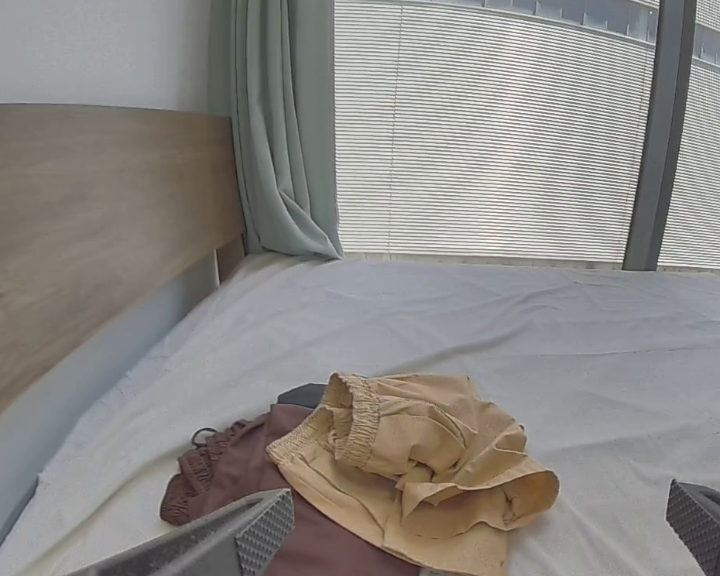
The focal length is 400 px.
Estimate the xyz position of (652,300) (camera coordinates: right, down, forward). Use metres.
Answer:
(0.924, 0.040, 1.055)

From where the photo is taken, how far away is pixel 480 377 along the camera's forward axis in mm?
715

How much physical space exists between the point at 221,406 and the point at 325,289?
1.830 feet

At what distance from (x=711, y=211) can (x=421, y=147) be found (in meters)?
1.302

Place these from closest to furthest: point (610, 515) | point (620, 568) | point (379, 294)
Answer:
point (620, 568)
point (610, 515)
point (379, 294)

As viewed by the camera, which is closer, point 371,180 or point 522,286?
point 522,286

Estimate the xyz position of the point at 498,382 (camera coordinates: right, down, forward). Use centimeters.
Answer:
(25.2, 17.7, 70.1)

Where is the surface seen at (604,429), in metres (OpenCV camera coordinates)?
(0.385, 0.235, 0.545)

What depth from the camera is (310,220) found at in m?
1.361

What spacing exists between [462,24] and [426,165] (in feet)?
1.746

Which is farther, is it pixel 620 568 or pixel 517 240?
pixel 517 240

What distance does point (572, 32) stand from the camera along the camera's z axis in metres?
1.214

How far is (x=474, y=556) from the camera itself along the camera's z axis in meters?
0.360

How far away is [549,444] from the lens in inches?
21.01

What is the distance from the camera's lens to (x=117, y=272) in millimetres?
769

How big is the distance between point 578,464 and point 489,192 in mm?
1146

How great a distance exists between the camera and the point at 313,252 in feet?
4.566

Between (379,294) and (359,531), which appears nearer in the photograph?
(359,531)

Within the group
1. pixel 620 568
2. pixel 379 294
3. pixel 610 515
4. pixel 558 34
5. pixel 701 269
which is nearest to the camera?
pixel 620 568

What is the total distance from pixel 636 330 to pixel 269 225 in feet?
3.785

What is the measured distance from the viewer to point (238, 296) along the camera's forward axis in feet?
3.596

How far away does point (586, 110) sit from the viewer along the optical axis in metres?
1.310

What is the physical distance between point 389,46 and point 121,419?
51.91 inches
